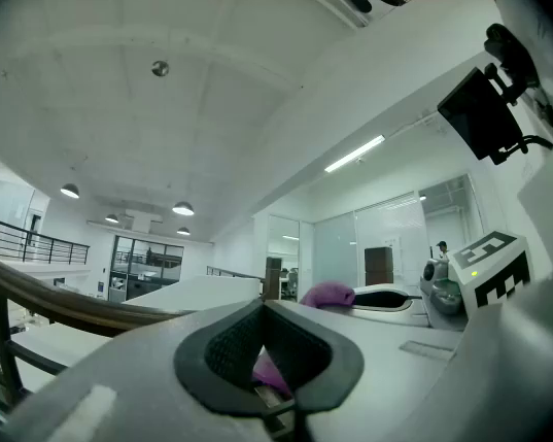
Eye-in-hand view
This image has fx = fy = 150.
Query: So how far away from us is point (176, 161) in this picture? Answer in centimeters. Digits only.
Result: 318.8
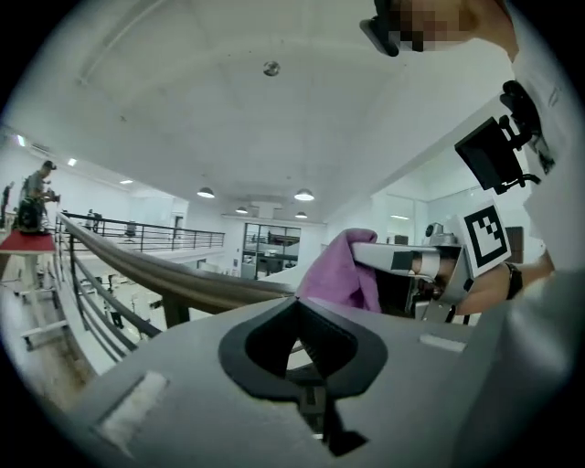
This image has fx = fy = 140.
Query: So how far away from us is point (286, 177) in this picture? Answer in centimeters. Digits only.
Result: 476.2
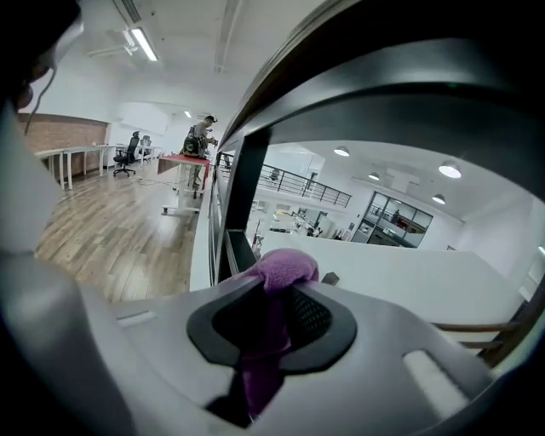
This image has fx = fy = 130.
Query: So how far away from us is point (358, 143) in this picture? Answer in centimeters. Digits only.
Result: 406.3
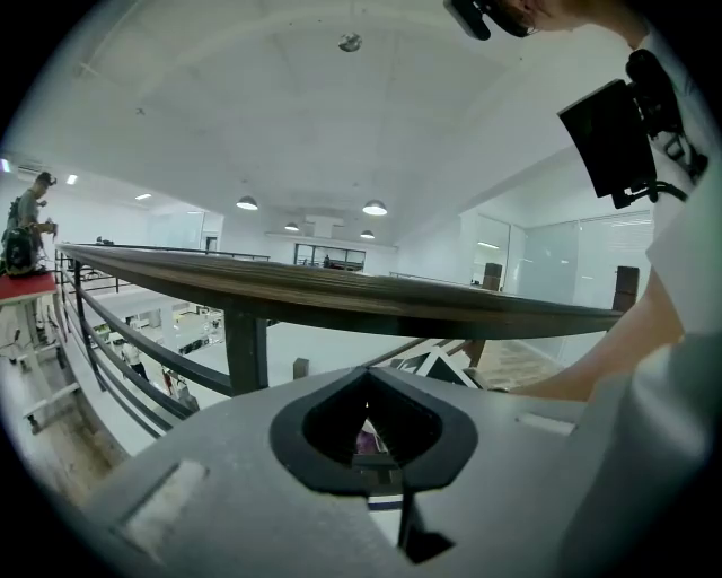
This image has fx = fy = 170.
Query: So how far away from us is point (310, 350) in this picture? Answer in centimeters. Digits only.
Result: 175.1
